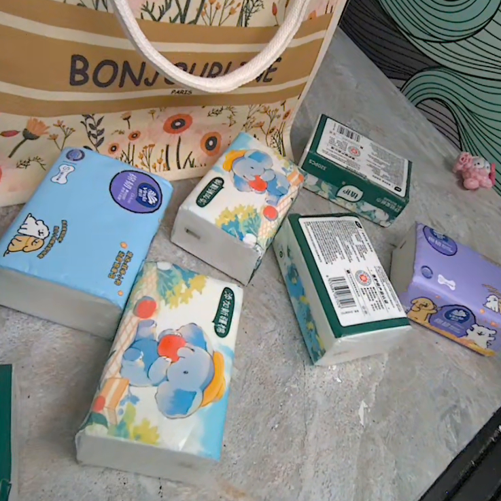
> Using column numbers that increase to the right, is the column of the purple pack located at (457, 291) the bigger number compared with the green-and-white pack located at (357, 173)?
yes
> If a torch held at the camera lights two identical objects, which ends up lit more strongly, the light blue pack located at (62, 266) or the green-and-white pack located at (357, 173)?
the light blue pack
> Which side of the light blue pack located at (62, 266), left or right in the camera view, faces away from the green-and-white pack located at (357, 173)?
left
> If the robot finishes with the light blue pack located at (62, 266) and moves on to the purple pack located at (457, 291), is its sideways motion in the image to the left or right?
right
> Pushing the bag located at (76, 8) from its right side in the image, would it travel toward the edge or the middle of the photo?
the edge
